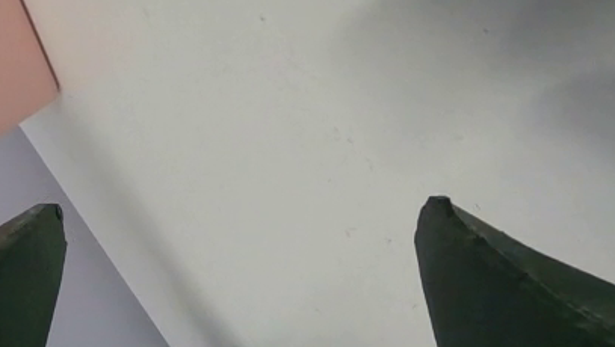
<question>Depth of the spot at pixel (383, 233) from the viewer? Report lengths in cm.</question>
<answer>Maybe 28.1 cm.</answer>
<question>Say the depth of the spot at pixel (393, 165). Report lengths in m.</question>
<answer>About 0.250 m.</answer>
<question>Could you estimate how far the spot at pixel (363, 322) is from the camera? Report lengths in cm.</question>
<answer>Maybe 34.5 cm.</answer>
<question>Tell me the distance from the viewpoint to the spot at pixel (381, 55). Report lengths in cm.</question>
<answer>It's 22.0 cm away.</answer>
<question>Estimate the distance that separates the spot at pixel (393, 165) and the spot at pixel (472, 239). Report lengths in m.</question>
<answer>I'd say 0.132 m.</answer>
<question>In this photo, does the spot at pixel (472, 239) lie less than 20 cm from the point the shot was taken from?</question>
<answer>yes</answer>
